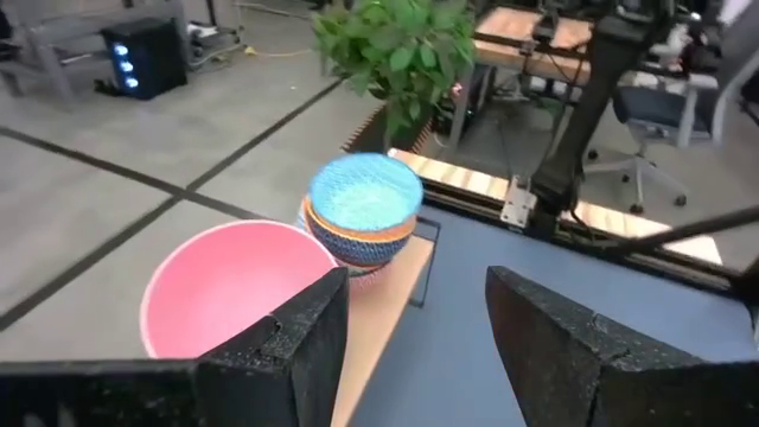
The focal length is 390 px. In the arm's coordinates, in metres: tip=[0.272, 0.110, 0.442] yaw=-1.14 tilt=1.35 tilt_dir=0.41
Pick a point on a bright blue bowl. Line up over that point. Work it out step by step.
Bright blue bowl: pixel (367, 197)
Where the gripper would land: below the picture
Offset right in the picture ~ -0.017 m
Offset up in the picture ~ 0.293 m
Picture right, in the arm's axes = (cos(yaw), sin(yaw)) = (cos(-1.14), sin(-1.14)) = (0.418, -0.909)
Picture up, in the arm's axes = (-sin(yaw), cos(yaw)) = (0.909, 0.418)
Move = offset right * picture right + offset up * picture up = -0.017 * (0.418, -0.909) + 0.293 * (0.909, 0.418) = (0.259, 0.138) m
New position = tip + move = (0.272, 0.110) + (0.259, 0.138) = (0.531, 0.248) m
Distance to move = sqrt(0.259**2 + 0.138**2) = 0.293 m
Lined up already (within 0.02 m)? 0.293 >= 0.02, so no
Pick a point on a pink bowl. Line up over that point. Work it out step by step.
Pink bowl: pixel (231, 298)
Where the gripper would land: below the picture
Offset right in the picture ~ -0.136 m
Offset up in the picture ~ 0.179 m
Picture right, in the arm's axes = (cos(yaw), sin(yaw)) = (cos(-1.14), sin(-1.14)) = (0.418, -0.909)
Picture up, in the arm's axes = (-sin(yaw), cos(yaw)) = (0.909, 0.418)
Move = offset right * picture right + offset up * picture up = -0.136 * (0.418, -0.909) + 0.179 * (0.909, 0.418) = (0.106, 0.198) m
New position = tip + move = (0.272, 0.110) + (0.106, 0.198) = (0.378, 0.308) m
Distance to move = sqrt(0.106**2 + 0.198**2) = 0.225 m
Lined up already (within 0.02 m)? 0.225 >= 0.02, so no
